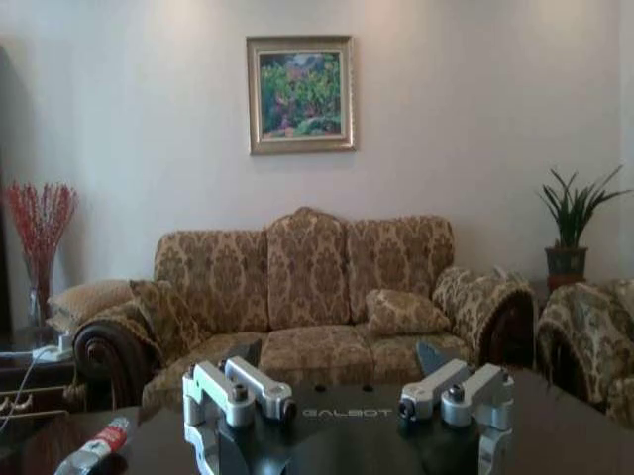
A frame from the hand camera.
In camera coordinates, the spot at 190,170 has a depth of 238 cm.
Looking through the camera, the spot at 417,243 is about 217 cm away.
Taking depth into account, the spot at 190,170 and the spot at 207,114 are 34 cm apart.
The spot at 22,366 appears at a camera distance of 154 cm.
Between the spot at 207,114 and the spot at 136,352, the one that comes first in depth is the spot at 136,352.
The spot at 550,179 lies at roughly 257 cm from the camera.
The depth of the spot at 135,388 is 150 cm.
